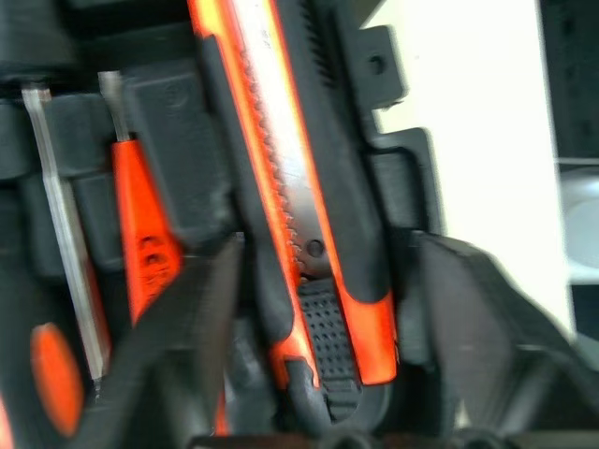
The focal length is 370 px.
Input: I need to know which of point (516, 417) and point (71, 292) is farther from the camera.
Output: Point (71, 292).
Input: For this image, determine the depth of the slim orange screwdriver at (141, 230). In millimetres, please. No need to be exact.
Output: About 98 millimeters from the camera.
Input: For this image, determine the depth of point (37, 57). In millimetres, please. No need to be exact.
Output: It's 89 millimeters away.
Input: What distance separates the knife at (314, 214) from the camera (millimetres)? No need to be exact.
Output: 102 millimeters, roughly.
Input: Estimate the distance between the camera and point (248, 109). In millimetres, please. No need to be exact.
Output: It's about 98 millimeters away.
